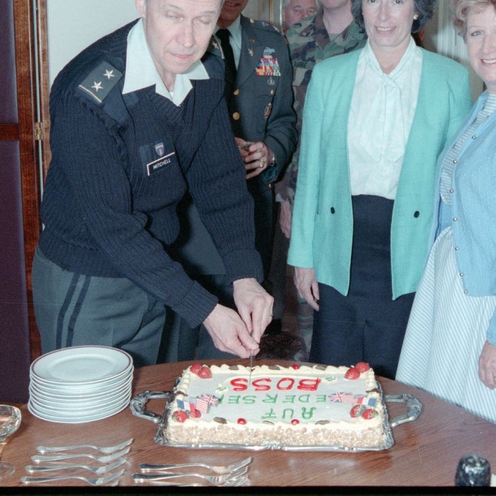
[request] So how far away from us is the silver serving tray in this picture in metres? Leave out the unit.
[reply] 2.10
[request] 3 m: is the silver fork near (200, 475) farther than that from the camera? Return a boolean.
[reply] False
[request] Between the wooden table and the gray trousers near (95, 312), what's closest to the camera?
[reply] wooden table
